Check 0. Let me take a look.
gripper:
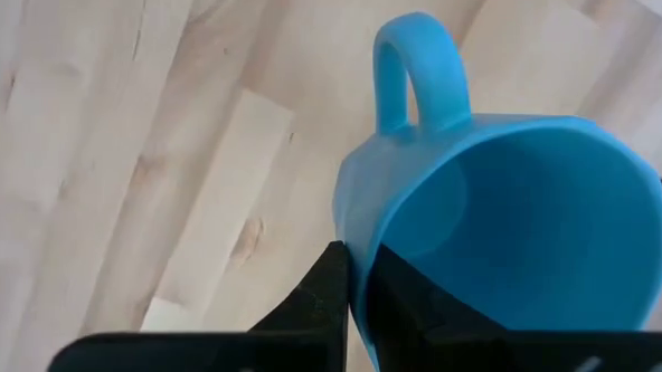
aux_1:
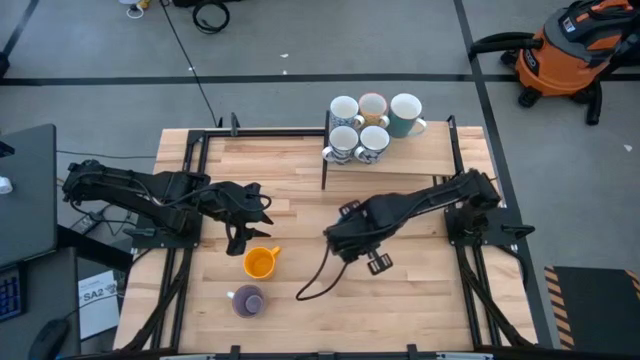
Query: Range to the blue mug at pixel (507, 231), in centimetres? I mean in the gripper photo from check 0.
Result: 14.6 centimetres.
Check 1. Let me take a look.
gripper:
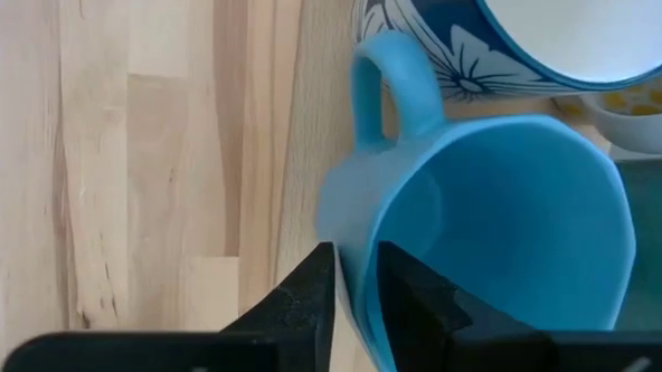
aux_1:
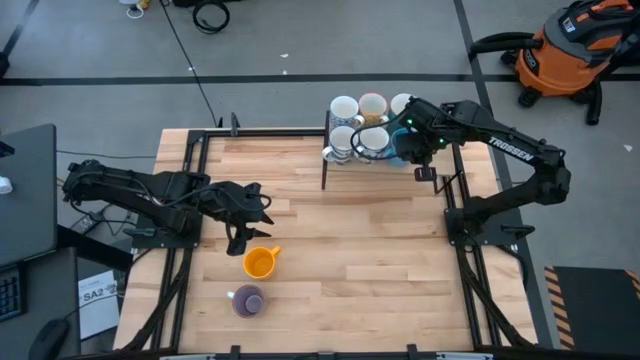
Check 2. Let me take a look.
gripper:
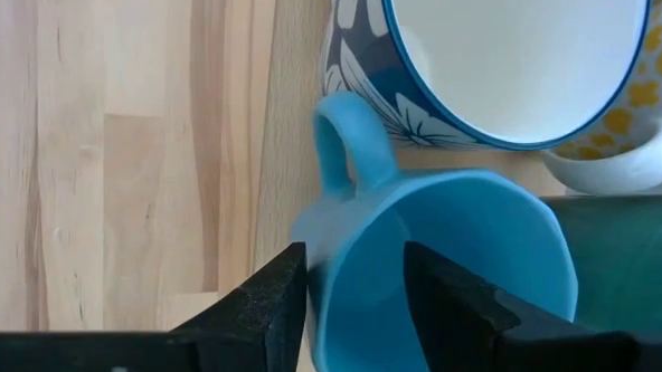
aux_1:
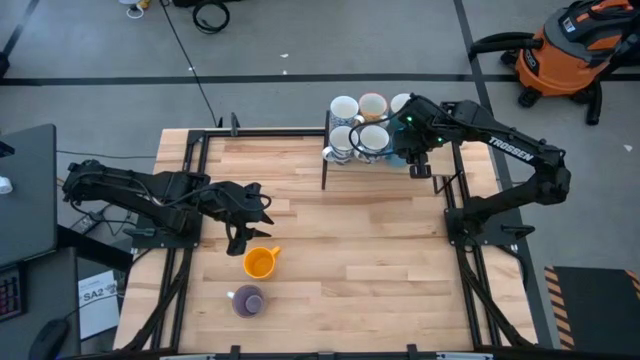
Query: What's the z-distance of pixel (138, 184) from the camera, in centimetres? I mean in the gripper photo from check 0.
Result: 27.2 centimetres.
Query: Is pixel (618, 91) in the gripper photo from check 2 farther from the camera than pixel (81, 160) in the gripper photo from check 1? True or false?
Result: False.
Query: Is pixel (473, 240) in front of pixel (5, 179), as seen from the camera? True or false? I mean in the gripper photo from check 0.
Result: True.
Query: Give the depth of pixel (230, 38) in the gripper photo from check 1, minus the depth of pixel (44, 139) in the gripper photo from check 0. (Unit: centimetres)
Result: 4.6 centimetres.
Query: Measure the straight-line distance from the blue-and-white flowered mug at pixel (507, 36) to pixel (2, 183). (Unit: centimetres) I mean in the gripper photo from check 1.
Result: 35.2 centimetres.
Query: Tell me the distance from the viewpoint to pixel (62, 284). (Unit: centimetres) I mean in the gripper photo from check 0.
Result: 28.7 centimetres.
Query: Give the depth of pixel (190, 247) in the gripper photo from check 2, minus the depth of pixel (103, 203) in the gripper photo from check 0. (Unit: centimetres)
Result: 4.1 centimetres.
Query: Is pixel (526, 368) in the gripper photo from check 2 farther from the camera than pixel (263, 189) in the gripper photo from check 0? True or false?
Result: False.
